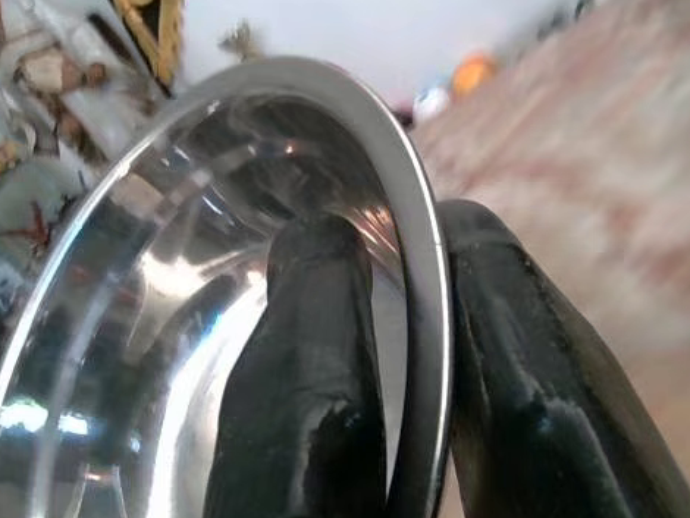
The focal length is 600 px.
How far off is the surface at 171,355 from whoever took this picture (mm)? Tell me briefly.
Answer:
The depth is 159 millimetres.
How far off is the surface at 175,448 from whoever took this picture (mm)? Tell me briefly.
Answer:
The depth is 157 millimetres.
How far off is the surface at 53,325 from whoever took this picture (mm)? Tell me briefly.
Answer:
The depth is 158 millimetres.
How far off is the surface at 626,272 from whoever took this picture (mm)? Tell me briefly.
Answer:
The depth is 278 millimetres.
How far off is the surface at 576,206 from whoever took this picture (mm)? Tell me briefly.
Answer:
The depth is 371 millimetres.
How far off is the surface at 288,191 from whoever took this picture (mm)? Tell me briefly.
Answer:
The depth is 141 millimetres.
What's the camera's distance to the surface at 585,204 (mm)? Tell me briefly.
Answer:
Estimated at 364 millimetres.
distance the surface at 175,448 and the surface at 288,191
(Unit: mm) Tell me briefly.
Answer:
Close to 76 millimetres.
